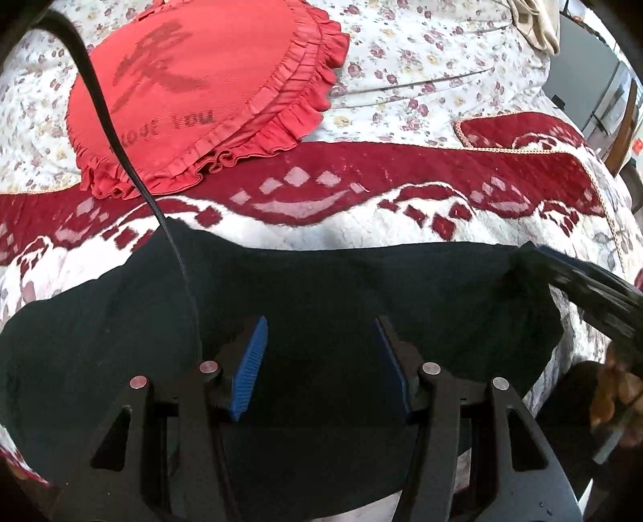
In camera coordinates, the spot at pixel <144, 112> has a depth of 0.178 meters.
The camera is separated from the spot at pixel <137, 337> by 0.116 meters.
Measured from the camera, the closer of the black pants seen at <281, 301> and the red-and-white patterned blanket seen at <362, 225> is the black pants.
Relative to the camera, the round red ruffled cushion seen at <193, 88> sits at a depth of 0.187 meters.
